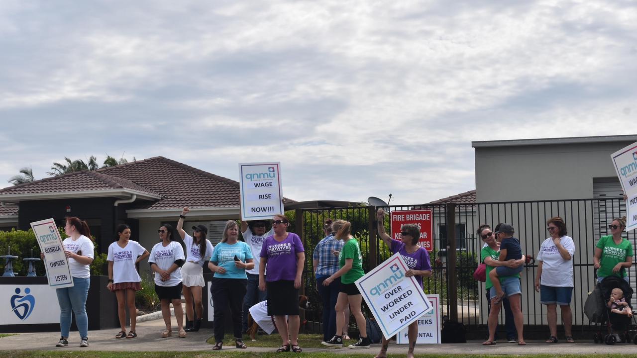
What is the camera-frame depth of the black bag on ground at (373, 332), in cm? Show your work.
Edges: (373, 318), (374, 343)
Actual span across the line of sight: about 37.4 cm
Apparent span = sqrt((374 - 373)^2 + (343 - 318)^2) = 25 px
Focal length: about 700 px
Distance = focal length * actual span / apparent span = 700 * 37.4 / 25 = 1047.2 cm
